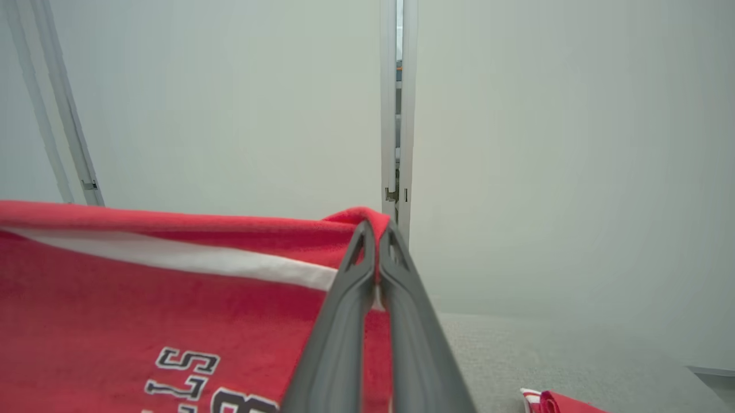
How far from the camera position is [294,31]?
680mm

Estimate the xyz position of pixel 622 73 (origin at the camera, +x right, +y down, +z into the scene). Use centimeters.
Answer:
(53.1, -27.1, 55.8)

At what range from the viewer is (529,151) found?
0.64 m

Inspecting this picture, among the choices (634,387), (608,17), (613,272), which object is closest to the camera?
(634,387)

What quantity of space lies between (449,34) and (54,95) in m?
1.17

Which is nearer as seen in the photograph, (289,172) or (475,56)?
(475,56)

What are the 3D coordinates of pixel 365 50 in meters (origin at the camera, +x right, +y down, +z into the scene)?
(-0.001, -0.362, 0.661)

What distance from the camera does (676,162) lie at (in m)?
0.57

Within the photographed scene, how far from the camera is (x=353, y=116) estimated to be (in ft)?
2.33

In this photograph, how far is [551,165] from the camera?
2.092ft

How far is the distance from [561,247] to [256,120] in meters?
0.85

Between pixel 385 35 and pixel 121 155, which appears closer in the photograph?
pixel 385 35

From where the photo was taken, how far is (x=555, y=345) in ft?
1.28

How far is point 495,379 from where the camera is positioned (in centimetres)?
33.2

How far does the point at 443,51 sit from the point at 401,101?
14.1 cm

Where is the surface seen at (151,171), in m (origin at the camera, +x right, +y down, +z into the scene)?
(-0.674, -0.105, 0.877)

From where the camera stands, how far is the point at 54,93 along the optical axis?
2.677 ft

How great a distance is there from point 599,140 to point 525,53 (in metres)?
0.25

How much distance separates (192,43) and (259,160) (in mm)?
349

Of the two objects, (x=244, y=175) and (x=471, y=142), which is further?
(x=244, y=175)

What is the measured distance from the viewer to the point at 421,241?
2.497ft

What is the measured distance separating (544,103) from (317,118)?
1.735ft

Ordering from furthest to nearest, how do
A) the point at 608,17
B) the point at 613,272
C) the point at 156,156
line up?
1. the point at 156,156
2. the point at 613,272
3. the point at 608,17
